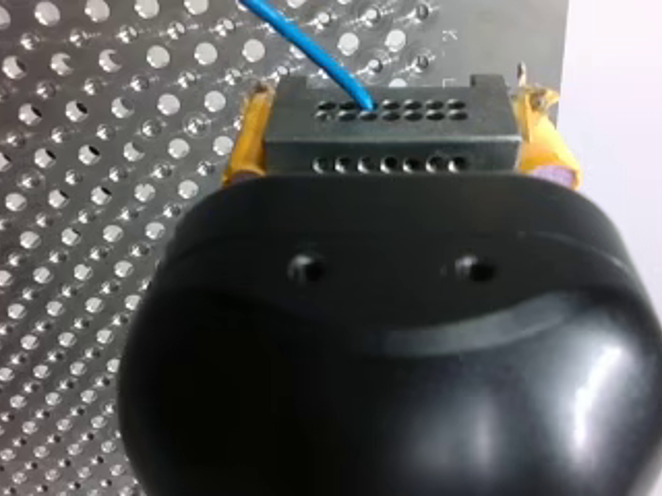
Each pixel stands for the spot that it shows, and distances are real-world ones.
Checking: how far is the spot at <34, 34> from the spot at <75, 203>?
7.3 cm
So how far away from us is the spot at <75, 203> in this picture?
28.9 cm
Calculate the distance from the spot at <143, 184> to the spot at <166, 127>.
3.0 cm
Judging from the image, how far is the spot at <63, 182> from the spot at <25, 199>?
1.9 cm
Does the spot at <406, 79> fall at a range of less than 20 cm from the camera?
No
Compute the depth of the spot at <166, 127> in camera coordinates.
27.6 cm
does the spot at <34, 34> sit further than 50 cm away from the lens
No
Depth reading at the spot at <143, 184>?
28.7 cm
